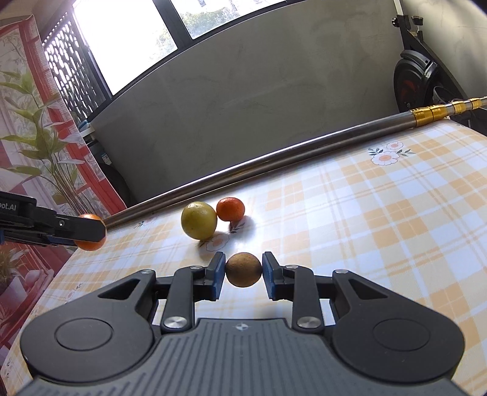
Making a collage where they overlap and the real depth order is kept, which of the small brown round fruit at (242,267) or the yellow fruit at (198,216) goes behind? The yellow fruit.
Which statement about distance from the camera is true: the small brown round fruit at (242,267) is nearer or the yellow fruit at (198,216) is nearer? The small brown round fruit is nearer.
